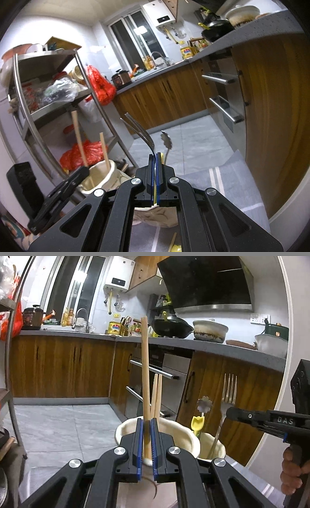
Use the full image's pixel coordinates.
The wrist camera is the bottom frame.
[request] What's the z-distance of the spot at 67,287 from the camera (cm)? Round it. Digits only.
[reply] 145
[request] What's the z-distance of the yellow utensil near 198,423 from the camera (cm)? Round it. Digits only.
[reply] 22
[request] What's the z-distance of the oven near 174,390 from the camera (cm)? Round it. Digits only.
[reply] 74
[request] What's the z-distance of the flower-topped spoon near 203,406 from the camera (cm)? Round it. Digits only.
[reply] 23
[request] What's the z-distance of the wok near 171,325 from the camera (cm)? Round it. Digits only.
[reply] 106
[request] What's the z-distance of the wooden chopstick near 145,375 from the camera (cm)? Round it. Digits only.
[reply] 13
